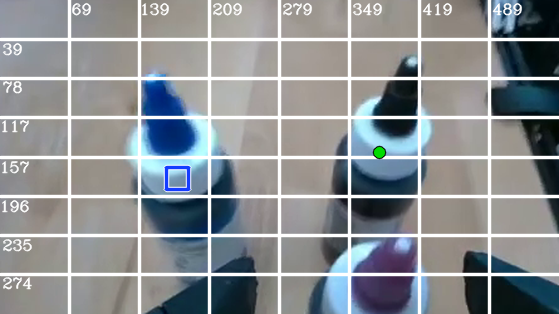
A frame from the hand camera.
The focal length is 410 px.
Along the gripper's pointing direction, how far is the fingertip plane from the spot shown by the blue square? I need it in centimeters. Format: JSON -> {"estimate_cm": 1.9}
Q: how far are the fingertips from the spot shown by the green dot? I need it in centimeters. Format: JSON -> {"estimate_cm": 4.0}
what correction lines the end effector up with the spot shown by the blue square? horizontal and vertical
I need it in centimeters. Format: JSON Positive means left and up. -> {"left_cm": 5.2, "up_cm": 1.8}
